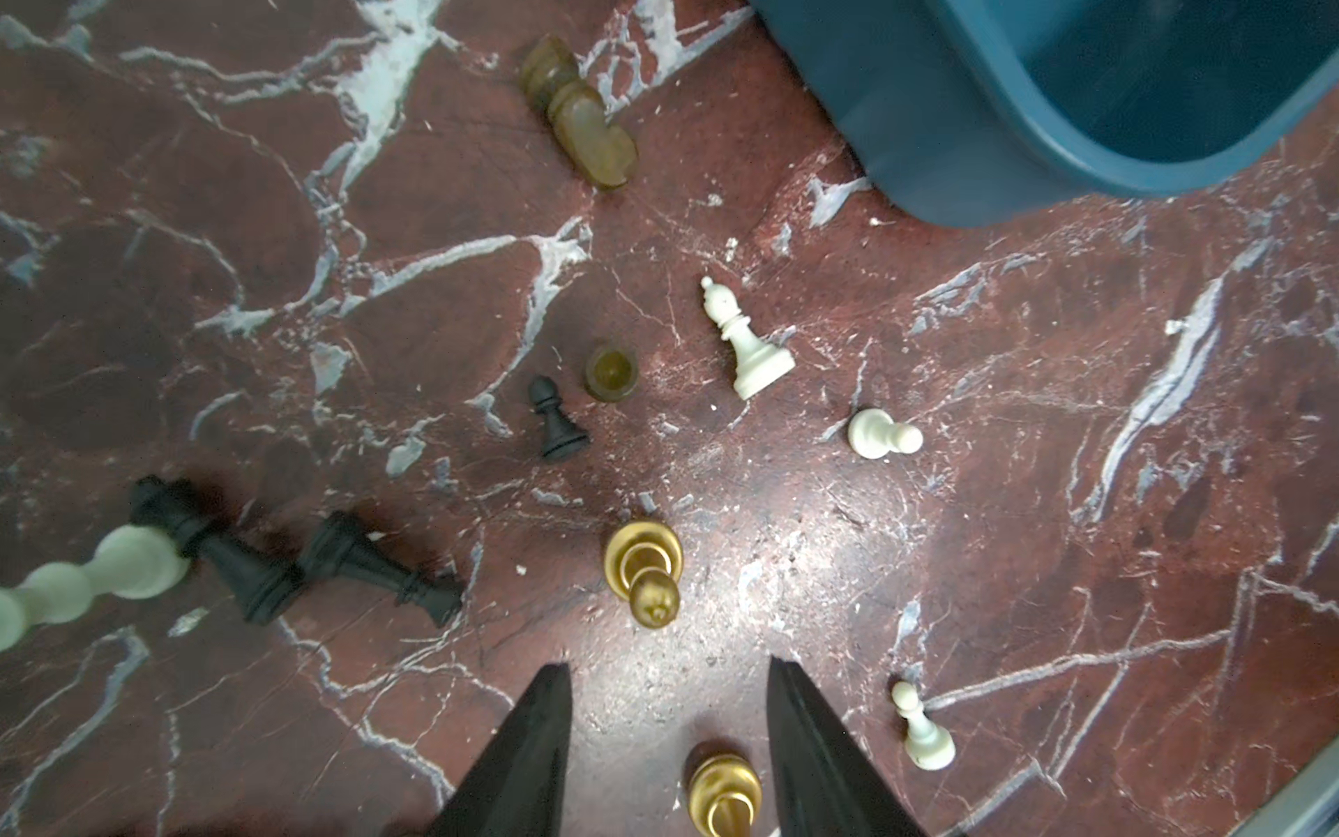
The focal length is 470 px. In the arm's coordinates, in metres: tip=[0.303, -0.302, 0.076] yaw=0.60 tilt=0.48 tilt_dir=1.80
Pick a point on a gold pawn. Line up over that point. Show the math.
Gold pawn: pixel (644, 553)
Going straight down, the gripper lands at: (649, 616)
Offset right in the image ≈ 0.001 m
Offset up in the image ≈ 0.010 m
Image right, in the arm's axes = (cos(yaw), sin(yaw)) = (cos(0.60), sin(0.60)) = (0.825, 0.565)
Image up, in the arm's axes = (-sin(yaw), cos(yaw)) = (-0.565, 0.825)
Move = offset right · image right + offset up · image up = 0.001 · (0.825, 0.565) + 0.010 · (-0.565, 0.825) = (-0.005, 0.009) m
New position = tip + move = (0.303, -0.302) + (-0.005, 0.009) = (0.298, -0.293) m
Length of the move = √((-0.005)² + 0.009²) = 0.010 m
Lined up before moving (within 0.02 m)? 0.010 < 0.02, so yes
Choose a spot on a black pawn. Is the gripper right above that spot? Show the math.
Black pawn: pixel (565, 437)
Going straight down, the gripper lands at: (649, 616)
Offset right in the image ≈ -0.022 m
Offset up in the image ≈ 0.044 m
Image right, in the arm's axes = (cos(yaw), sin(yaw)) = (cos(0.60), sin(0.60)) = (0.825, 0.565)
Image up, in the arm's axes = (-sin(yaw), cos(yaw)) = (-0.565, 0.825)
Move = offset right · image right + offset up · image up = -0.022 · (0.825, 0.565) + 0.044 · (-0.565, 0.825) = (-0.043, 0.024) m
New position = tip + move = (0.303, -0.302) + (-0.043, 0.024) = (0.260, -0.278) m
Length of the move = √((-0.043)² + 0.024²) = 0.049 m
Lined up (within 0.02 m)? 0.049 ≥ 0.02, so no
